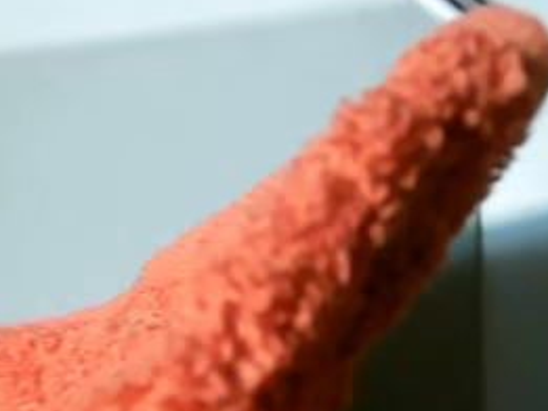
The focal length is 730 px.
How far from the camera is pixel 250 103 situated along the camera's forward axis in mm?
137

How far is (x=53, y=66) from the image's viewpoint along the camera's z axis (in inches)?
6.17

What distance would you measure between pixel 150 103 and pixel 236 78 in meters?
0.02

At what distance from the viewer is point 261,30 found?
0.457 feet

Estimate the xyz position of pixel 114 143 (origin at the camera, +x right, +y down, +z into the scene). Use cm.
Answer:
(-3.2, -1.2, 14.7)

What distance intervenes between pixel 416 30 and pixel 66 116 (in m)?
0.07

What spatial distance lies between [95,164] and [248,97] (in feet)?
0.12

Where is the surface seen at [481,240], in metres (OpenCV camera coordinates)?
(0.034, 0.006, 0.119)

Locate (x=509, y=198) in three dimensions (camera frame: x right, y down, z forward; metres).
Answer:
(0.039, -0.001, 0.118)

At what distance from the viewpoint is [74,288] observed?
0.477 feet

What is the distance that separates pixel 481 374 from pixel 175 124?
7.3 centimetres

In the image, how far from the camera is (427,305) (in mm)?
121

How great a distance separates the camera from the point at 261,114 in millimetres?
136

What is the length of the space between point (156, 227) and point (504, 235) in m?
0.07

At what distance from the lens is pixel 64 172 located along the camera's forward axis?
15.1cm

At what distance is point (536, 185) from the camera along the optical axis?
11.7 cm

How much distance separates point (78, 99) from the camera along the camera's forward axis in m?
0.15
